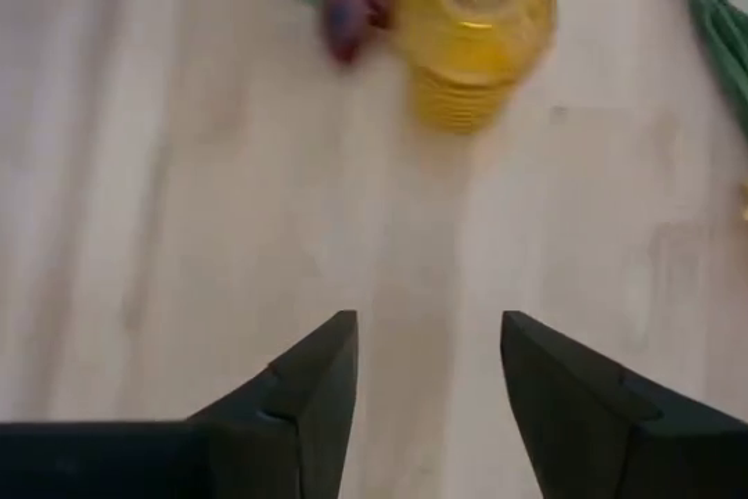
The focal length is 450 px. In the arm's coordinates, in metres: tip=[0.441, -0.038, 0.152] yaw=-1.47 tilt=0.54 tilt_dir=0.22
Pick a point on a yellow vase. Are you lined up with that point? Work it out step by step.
Yellow vase: pixel (475, 56)
Spot straight below the gripper: (427, 329)
Error right in the image ≈ 0.021 m
Error up in the image ≈ 0.115 m
Image right, in the arm's axes = (cos(yaw), sin(yaw)) = (cos(-1.47), sin(-1.47)) = (0.101, -0.995)
Image up, in the arm's axes = (-sin(yaw), cos(yaw)) = (0.995, 0.101)
Move = error right × image right + error up × image up = 0.021 × (0.101, -0.995) + 0.115 × (0.995, 0.101) = (0.117, -0.009) m
Target = tip + move = (0.441, -0.038) + (0.117, -0.009) = (0.558, -0.047) m
Length of the move = √(0.117² + (-0.009)²) = 0.117 m
Lined up (within 0.02 m)? 0.117 ≥ 0.02, so no
